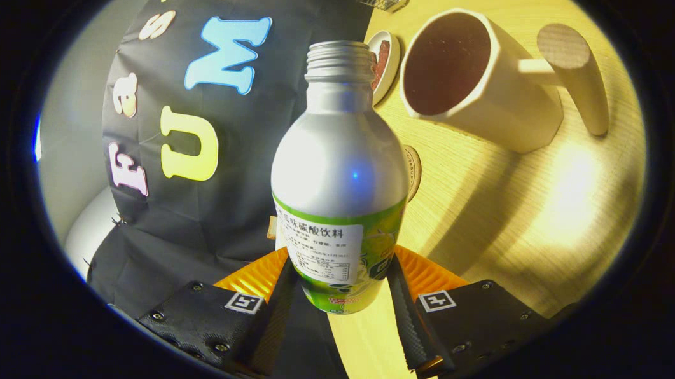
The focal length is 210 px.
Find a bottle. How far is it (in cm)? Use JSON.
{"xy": [340, 165], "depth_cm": 7.3}
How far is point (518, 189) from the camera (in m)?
0.132
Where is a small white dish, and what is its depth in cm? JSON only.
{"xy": [383, 36], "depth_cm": 38.6}
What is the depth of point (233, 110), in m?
0.637
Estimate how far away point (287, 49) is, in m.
0.596
